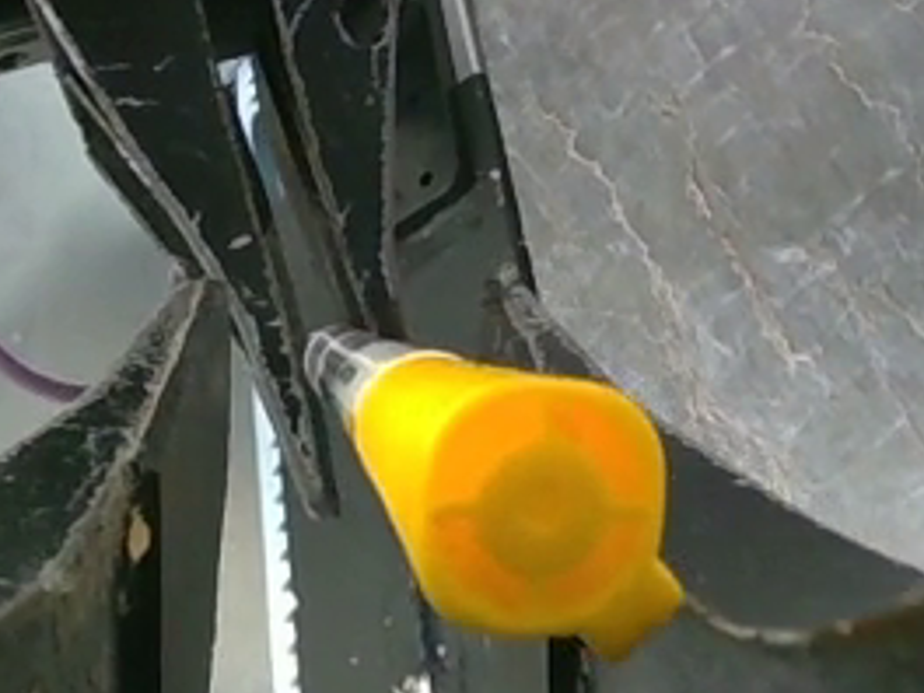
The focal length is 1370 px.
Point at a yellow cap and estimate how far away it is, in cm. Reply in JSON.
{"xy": [523, 484], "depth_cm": 7.2}
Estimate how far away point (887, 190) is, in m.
0.380
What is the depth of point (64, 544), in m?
0.087
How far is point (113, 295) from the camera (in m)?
0.632
